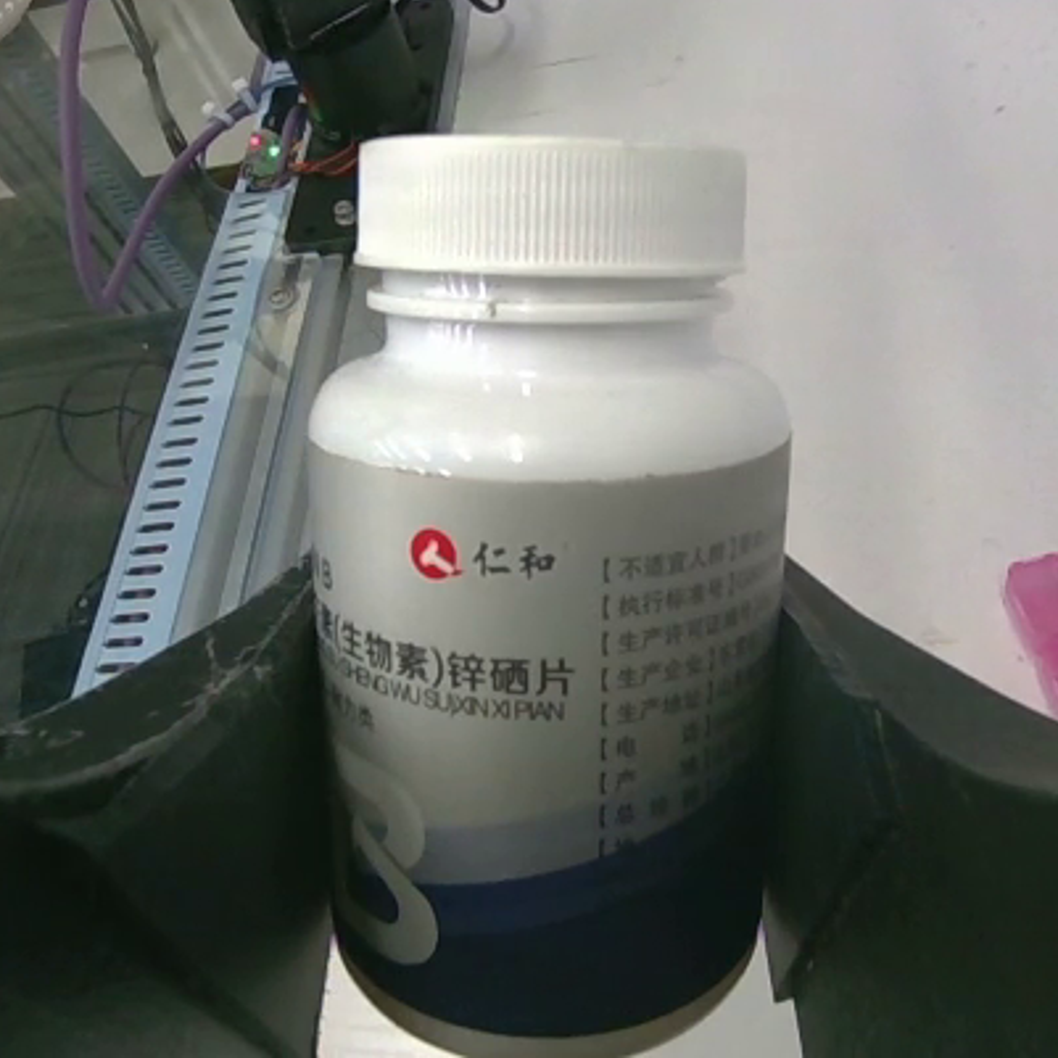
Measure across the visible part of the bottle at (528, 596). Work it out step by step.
Real size ≈ 4.7 cm
Edge pixels: (317, 596), (779, 596)
Size in the image = 779 − 317 = 462 px
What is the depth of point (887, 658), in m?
0.096
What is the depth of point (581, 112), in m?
0.539
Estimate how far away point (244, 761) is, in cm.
8.8
